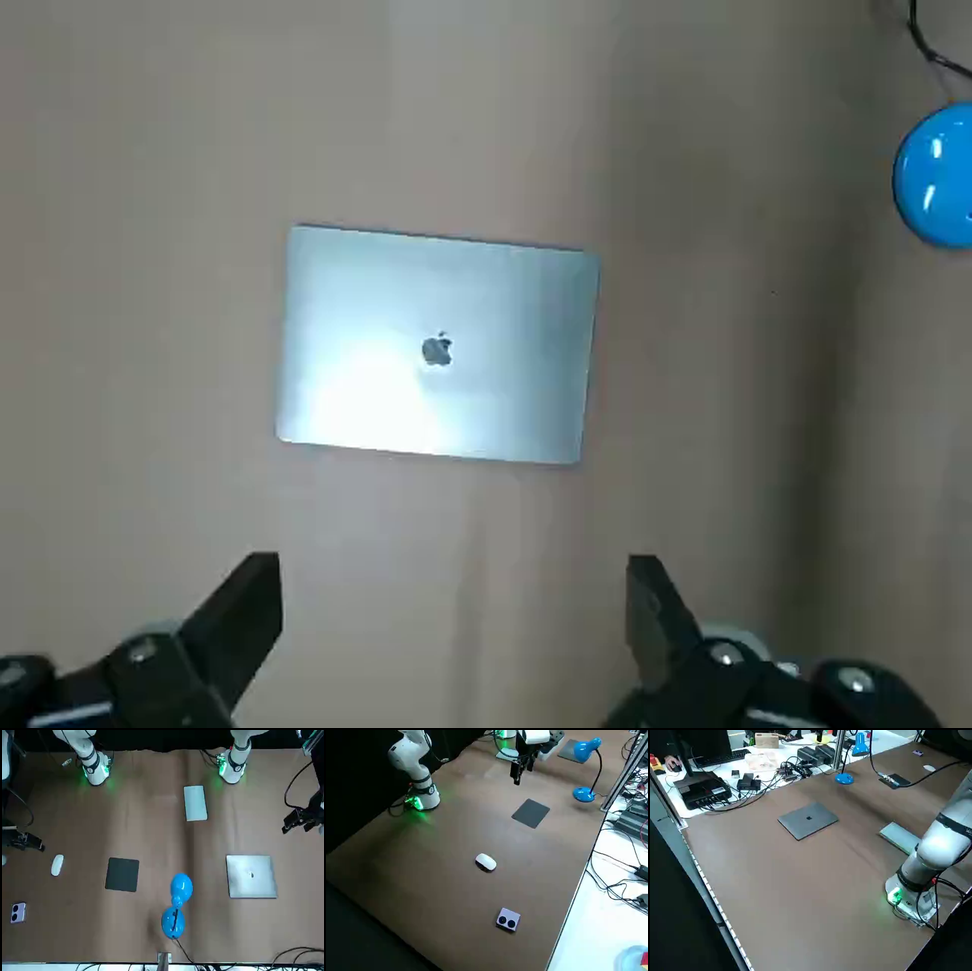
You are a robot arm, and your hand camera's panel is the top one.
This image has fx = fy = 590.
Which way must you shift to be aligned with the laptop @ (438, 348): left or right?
Left
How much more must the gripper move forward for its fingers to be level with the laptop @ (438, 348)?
43.7cm
